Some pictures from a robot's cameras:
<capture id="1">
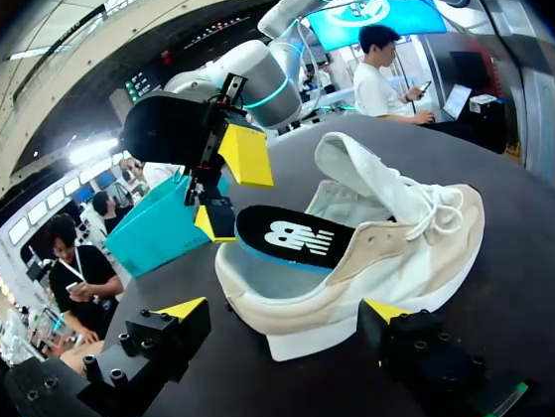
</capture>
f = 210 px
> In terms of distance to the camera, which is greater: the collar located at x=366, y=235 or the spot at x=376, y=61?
The spot at x=376, y=61
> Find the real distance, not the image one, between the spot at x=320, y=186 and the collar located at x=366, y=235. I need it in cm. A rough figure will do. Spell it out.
Seven centimetres
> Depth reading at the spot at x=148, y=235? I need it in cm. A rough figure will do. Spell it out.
Forty-two centimetres
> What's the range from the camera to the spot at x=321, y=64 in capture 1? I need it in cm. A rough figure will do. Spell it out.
Four hundred fifty-three centimetres
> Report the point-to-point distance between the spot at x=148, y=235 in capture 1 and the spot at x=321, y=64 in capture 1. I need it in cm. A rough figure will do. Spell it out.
Five hundred eighty-four centimetres
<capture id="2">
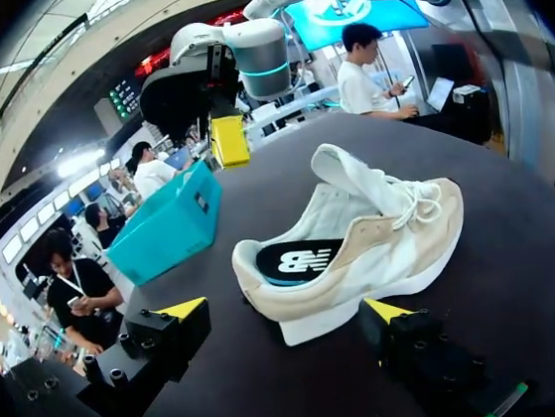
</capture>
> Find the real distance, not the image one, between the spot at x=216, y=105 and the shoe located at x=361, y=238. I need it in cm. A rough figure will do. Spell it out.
Sixteen centimetres
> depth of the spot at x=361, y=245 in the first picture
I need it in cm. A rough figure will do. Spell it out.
Twelve centimetres
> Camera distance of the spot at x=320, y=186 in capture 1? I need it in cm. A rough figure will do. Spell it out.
Eighteen centimetres
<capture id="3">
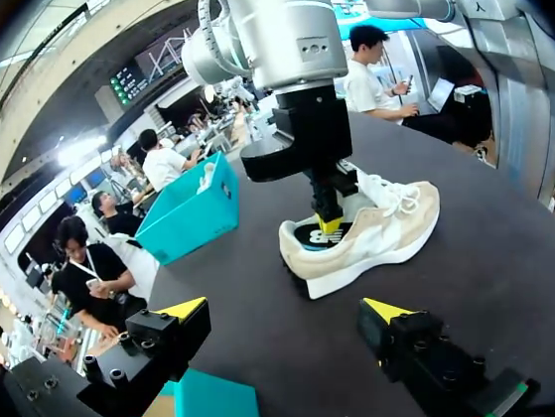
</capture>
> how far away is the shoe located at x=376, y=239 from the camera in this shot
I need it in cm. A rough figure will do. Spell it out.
Twenty-six centimetres
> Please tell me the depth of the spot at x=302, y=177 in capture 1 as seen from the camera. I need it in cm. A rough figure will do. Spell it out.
Fifty-two centimetres
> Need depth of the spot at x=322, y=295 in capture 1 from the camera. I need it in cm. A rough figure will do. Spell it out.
Twelve centimetres
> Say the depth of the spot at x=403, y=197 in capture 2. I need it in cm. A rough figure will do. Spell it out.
Sixteen centimetres
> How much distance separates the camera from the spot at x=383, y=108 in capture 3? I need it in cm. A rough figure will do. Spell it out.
One hundred ten centimetres
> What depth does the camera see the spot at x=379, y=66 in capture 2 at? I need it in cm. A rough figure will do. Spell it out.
Two hundred eleven centimetres
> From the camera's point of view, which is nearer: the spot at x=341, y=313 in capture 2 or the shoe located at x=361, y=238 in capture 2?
The shoe located at x=361, y=238 in capture 2
